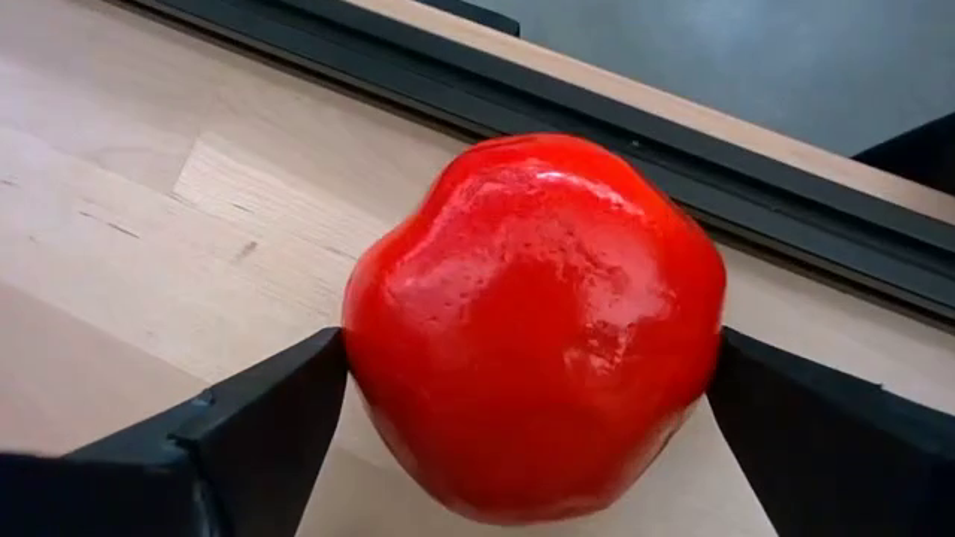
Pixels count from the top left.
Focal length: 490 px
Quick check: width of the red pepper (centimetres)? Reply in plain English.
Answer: About 7.3 cm.
